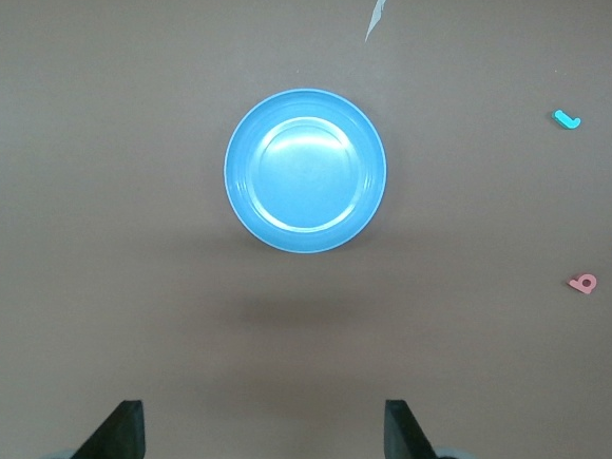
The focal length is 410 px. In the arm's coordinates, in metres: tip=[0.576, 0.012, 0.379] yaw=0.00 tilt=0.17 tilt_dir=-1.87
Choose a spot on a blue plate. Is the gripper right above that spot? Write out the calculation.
Blue plate: pixel (305, 163)
Where the gripper would land: (298, 229)
Gap right in the image ≈ 0.011 m
Gap up in the image ≈ 0.083 m
Image right, in the arm's axes = (cos(yaw), sin(yaw)) = (cos(0.00), sin(0.00)) = (1.000, 0.000)
Image up, in the arm's axes = (-sin(yaw), cos(yaw)) = (0.000, 1.000)
Move = gap right * image right + gap up * image up = 0.011 * (1.000, 0.000) + 0.083 * (0.000, 1.000) = (0.011, 0.083) m
Goal = tip + move = (0.576, 0.012) + (0.011, 0.083) = (0.587, 0.095) m
Length of the move = sqrt(0.011^2 + 0.083^2) = 0.084 m
Lined up (within 0.02 m)? 0.084 >= 0.02, so no
